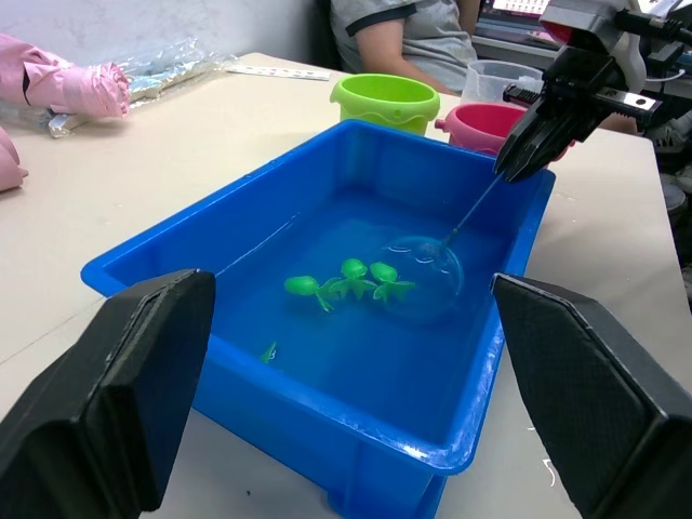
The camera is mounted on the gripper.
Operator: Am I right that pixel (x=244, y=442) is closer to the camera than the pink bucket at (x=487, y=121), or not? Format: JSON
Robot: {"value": true}
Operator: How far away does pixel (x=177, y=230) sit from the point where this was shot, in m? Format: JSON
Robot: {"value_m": 0.251}
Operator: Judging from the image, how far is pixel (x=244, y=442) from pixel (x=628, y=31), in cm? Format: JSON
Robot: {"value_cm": 32.7}
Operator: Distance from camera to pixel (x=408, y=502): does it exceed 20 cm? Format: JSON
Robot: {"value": false}
